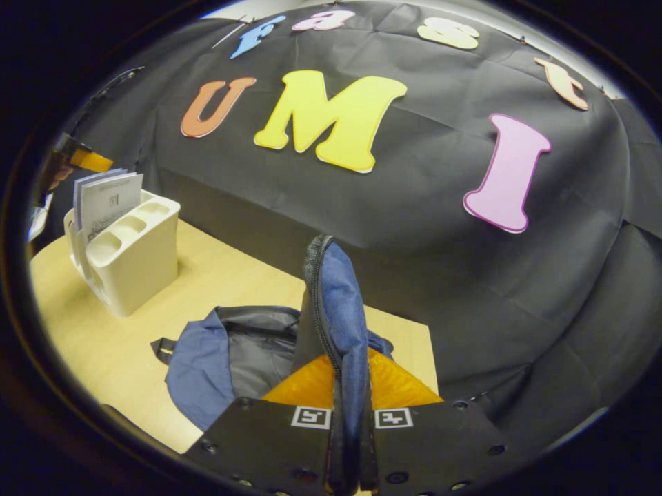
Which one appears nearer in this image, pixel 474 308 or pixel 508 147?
pixel 508 147

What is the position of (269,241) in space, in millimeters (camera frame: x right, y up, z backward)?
(-175, 24, -631)

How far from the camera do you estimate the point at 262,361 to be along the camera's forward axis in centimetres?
32.6

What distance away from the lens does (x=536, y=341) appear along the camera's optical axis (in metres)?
0.375

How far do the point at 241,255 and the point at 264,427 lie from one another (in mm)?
671

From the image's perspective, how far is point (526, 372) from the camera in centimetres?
38.2

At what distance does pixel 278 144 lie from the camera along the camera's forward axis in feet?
1.796

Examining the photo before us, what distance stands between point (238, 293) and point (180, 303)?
0.500 feet

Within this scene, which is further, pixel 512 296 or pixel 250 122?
pixel 250 122

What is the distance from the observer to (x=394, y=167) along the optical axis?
1.526ft

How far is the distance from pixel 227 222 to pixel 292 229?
246mm

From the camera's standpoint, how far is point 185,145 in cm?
63.0

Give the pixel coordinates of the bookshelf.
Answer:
(134, 262)

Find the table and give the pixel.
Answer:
(99,344)

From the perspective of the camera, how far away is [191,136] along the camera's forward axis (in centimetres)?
61.9

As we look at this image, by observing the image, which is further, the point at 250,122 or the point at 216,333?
the point at 250,122

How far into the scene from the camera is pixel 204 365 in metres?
0.266

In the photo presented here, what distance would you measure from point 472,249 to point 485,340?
0.304 metres

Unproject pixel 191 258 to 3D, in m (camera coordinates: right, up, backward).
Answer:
(-0.404, -0.024, -0.565)
